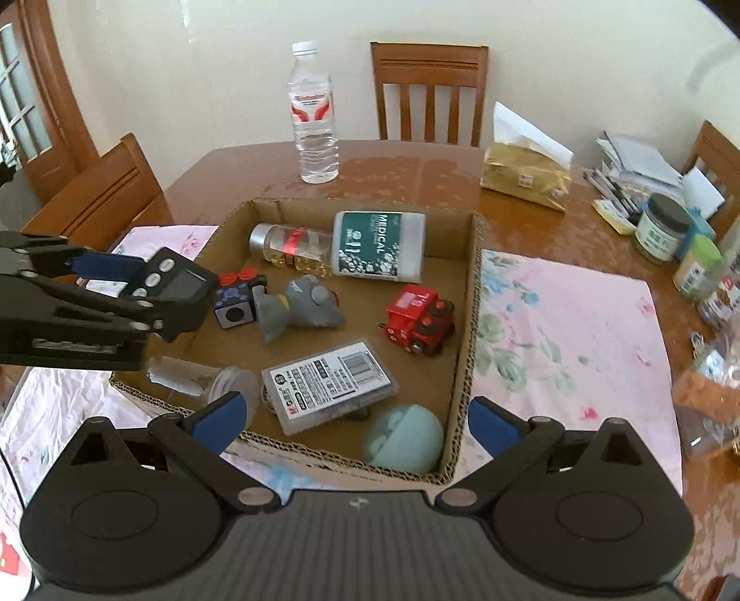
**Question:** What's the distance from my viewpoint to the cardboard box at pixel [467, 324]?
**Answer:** I'd estimate 22.9 centimeters.

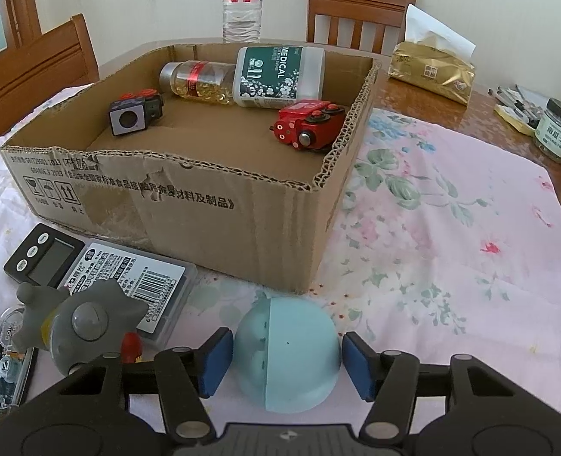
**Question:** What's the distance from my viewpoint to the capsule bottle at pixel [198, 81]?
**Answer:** I'd estimate 29.7 centimeters.

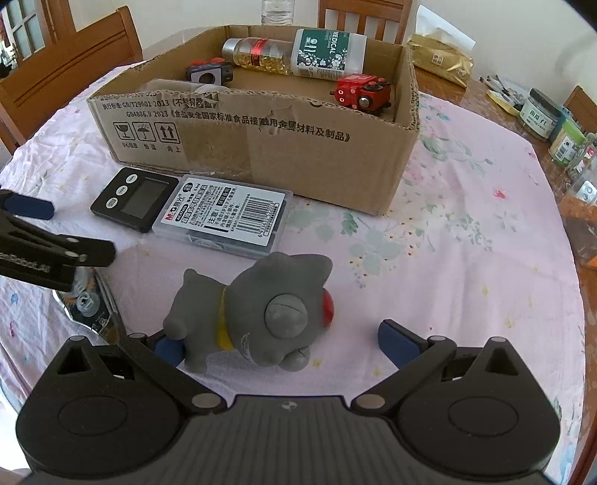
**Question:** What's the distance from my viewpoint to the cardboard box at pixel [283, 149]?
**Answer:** I'd estimate 16.0 centimeters.

